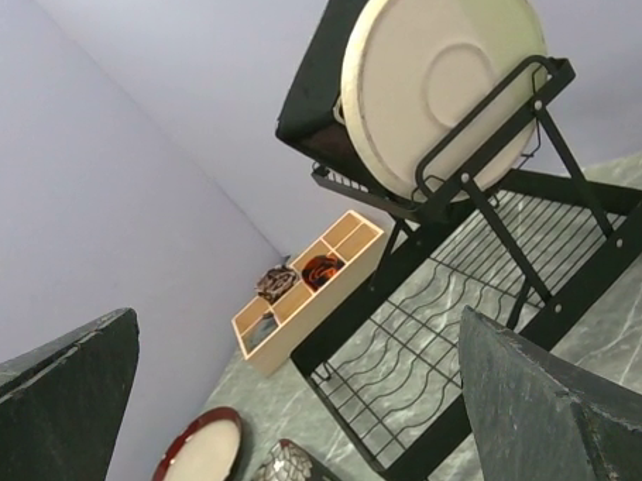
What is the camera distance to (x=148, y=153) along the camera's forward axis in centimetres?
108.8

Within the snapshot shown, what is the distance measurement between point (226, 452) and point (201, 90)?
627 millimetres

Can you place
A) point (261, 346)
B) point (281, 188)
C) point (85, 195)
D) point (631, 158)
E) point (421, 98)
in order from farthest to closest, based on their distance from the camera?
point (281, 188)
point (85, 195)
point (261, 346)
point (631, 158)
point (421, 98)

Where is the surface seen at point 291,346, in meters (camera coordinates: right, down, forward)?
(-0.049, 0.176, 0.915)

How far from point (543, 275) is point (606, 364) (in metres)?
0.159

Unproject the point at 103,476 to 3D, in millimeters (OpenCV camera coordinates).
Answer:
(-50, 55, 125)

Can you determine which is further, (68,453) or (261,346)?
(261,346)

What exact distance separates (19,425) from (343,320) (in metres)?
0.718

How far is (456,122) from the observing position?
19.20 inches

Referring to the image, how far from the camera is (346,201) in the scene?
1.057 meters

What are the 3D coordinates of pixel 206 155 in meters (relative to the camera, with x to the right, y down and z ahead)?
(-0.234, -0.173, 1.137)

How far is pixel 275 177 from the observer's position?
3.590ft

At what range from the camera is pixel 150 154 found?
109.0cm

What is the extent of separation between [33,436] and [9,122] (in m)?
0.975

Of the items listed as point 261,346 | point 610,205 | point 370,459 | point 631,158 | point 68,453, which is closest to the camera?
point 68,453

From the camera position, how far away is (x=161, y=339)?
3.341 ft

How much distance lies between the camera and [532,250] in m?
0.729

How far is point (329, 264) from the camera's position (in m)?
0.942

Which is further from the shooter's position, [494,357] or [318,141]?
[318,141]

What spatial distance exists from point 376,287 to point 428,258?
0.300ft

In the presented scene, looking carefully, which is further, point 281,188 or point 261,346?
point 281,188

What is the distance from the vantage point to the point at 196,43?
0.936 meters

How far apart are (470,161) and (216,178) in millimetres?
771
